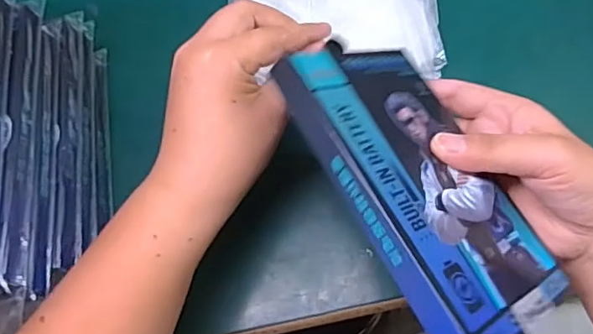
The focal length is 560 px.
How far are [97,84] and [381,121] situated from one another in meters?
0.229

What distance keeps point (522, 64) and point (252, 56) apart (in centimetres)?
20.5

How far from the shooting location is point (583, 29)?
0.383m

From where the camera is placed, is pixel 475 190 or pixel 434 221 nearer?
pixel 434 221

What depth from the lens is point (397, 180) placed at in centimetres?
24.9

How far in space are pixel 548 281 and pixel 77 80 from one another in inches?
12.44

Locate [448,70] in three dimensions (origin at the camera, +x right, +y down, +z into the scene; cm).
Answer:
(11.0, -7.0, 38.9)

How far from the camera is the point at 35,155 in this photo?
1.127ft

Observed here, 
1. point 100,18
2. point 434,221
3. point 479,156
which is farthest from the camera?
point 100,18

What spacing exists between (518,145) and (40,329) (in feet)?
0.812

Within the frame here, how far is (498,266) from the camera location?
246 millimetres

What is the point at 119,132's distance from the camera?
420 mm

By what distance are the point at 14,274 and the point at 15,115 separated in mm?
89

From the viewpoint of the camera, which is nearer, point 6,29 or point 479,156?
point 479,156

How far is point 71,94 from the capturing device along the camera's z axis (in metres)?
0.381

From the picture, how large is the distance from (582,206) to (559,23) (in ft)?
0.602

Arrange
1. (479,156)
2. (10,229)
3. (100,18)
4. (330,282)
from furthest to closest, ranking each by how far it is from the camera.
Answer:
1. (100,18)
2. (330,282)
3. (10,229)
4. (479,156)

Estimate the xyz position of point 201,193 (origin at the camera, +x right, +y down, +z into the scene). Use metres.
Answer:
(-0.046, 0.013, 0.292)

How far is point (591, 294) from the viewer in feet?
0.945

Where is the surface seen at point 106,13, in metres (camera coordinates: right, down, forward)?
(-0.145, -0.120, 0.457)

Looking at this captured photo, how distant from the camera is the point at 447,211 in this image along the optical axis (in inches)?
9.98

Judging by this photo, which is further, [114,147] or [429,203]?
[114,147]

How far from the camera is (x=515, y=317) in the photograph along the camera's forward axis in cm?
23.6
